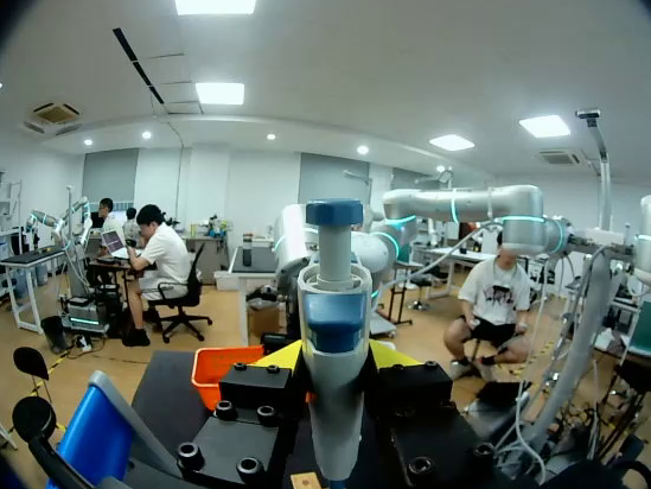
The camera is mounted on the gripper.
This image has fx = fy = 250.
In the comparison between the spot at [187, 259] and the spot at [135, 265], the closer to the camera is the spot at [135, 265].
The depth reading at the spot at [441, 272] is 4.42 m.
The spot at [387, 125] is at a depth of 3.58 m.
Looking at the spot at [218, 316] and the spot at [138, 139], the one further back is the spot at [138, 139].
